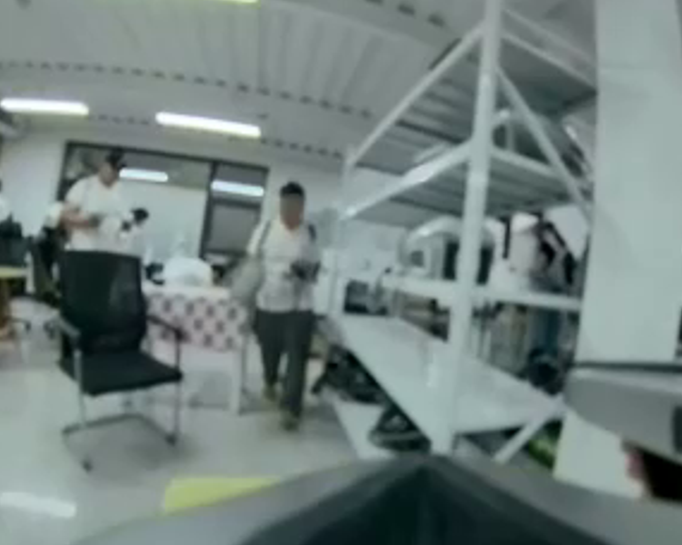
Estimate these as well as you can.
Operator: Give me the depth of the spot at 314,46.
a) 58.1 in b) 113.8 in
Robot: b)
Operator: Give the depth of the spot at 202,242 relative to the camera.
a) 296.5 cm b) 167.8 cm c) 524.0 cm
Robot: c)
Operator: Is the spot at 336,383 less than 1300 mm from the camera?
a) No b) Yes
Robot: a)
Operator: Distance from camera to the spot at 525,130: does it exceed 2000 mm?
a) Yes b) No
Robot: b)
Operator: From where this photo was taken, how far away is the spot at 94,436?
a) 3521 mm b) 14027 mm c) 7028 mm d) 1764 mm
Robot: d)
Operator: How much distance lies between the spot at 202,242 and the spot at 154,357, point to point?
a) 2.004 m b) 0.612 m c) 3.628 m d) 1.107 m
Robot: c)
